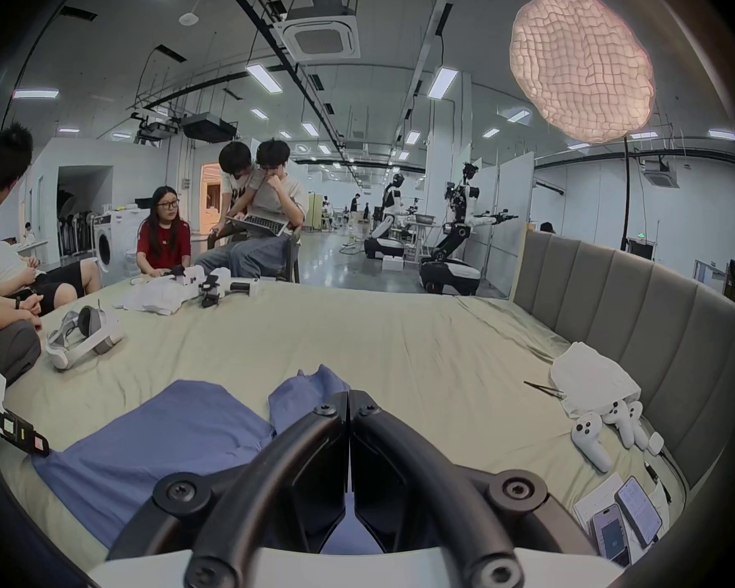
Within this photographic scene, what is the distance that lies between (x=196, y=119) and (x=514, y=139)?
9198mm

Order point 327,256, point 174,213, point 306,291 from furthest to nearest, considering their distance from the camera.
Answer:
point 327,256 → point 174,213 → point 306,291

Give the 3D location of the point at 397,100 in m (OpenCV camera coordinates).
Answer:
(0.936, -5.409, 5.232)

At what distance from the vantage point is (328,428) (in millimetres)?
75

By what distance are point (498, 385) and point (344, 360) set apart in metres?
0.356

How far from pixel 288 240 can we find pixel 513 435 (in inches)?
55.31

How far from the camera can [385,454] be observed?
66mm

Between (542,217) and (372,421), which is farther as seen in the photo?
(542,217)

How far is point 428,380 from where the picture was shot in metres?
0.474

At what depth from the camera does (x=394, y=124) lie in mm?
6174

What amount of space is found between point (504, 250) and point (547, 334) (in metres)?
2.451

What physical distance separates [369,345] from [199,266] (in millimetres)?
805

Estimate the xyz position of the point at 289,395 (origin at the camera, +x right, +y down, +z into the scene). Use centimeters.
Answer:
(-13.1, 17.4, 36.8)

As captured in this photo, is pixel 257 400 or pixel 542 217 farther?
pixel 542 217

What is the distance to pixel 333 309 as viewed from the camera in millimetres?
779

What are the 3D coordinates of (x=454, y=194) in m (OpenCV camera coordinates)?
(0.992, -1.111, 2.421)

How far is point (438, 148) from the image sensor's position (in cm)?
505.7

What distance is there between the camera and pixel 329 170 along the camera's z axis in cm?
679.9

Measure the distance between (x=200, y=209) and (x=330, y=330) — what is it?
298.27 inches

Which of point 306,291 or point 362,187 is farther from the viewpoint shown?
point 362,187

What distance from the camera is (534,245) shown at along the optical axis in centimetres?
85.9

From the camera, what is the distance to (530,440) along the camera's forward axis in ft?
1.007

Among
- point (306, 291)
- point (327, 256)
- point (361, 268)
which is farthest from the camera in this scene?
point (327, 256)
